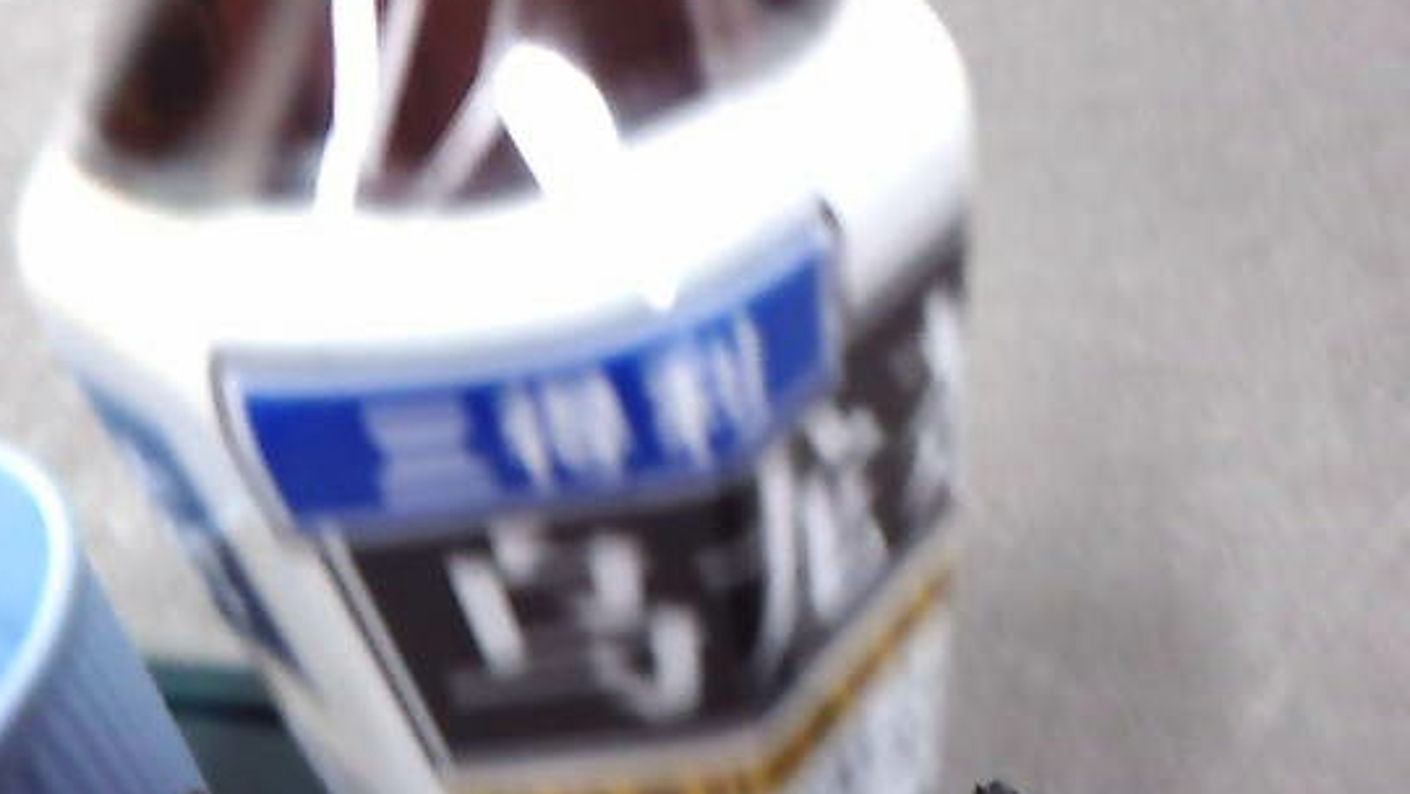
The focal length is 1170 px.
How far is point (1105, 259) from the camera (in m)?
0.32
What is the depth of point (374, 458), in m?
0.06
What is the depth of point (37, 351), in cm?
37.8
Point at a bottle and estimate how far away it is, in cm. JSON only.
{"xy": [497, 272], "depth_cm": 5.6}
